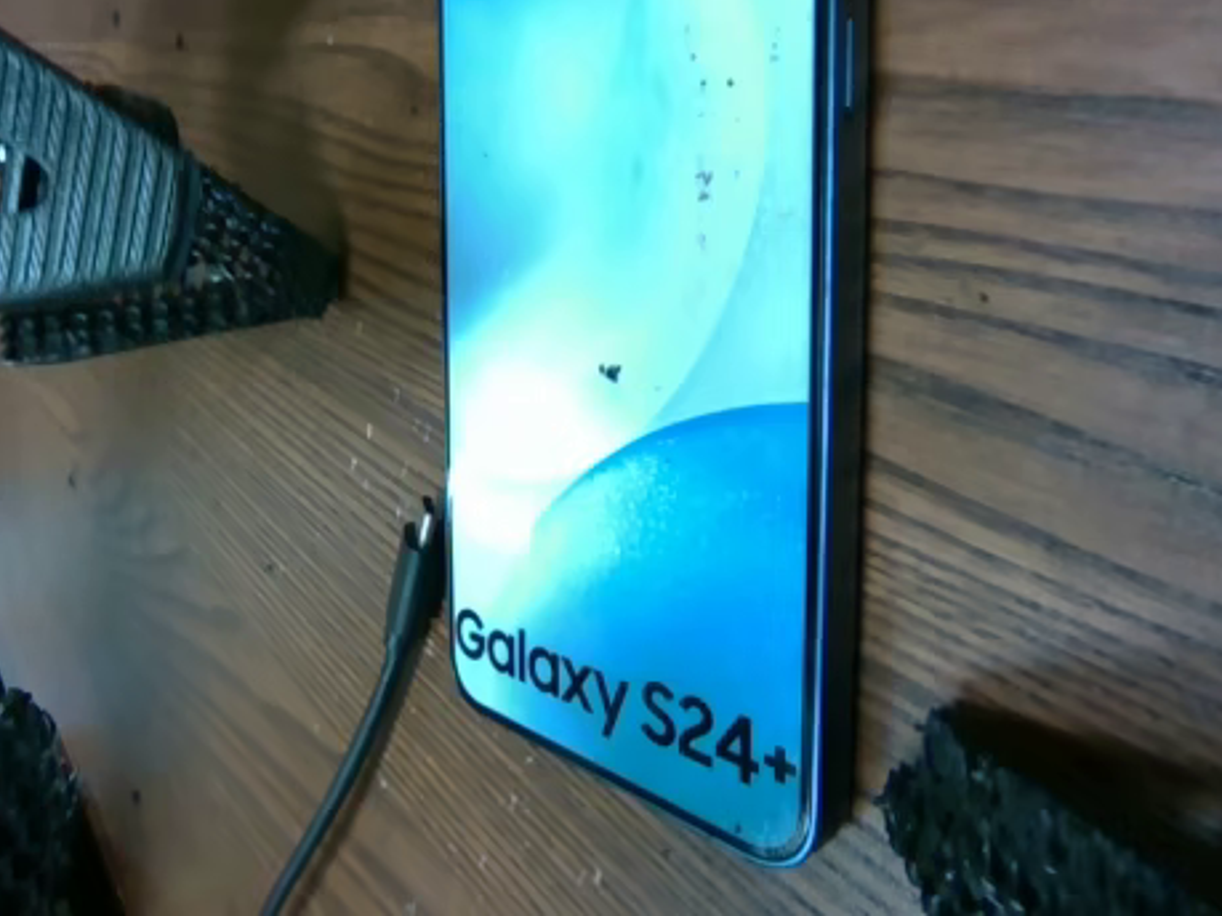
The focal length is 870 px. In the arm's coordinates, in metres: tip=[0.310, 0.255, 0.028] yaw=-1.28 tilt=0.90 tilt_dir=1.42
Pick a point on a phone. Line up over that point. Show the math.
Phone: pixel (653, 75)
Where the gripper would land: (679, 682)
Offset right in the image ≈ -0.004 m
Offset up in the image ≈ 0.080 m
Image right, in the arm's axes = (cos(yaw), sin(yaw)) = (cos(-1.28), sin(-1.28)) = (0.287, -0.958)
Image up, in the arm's axes = (-sin(yaw), cos(yaw)) = (0.958, 0.287)
Move = offset right × image right + offset up × image up = -0.004 × (0.287, -0.958) + 0.080 × (0.958, 0.287) = (0.075, 0.027) m
Goal = tip + move = (0.310, 0.255) + (0.075, 0.027) = (0.385, 0.282) m
Length of the move = √(0.075² + 0.027²) = 0.080 m
Lined up already (within 0.02 m)? 0.080 ≥ 0.02, so no
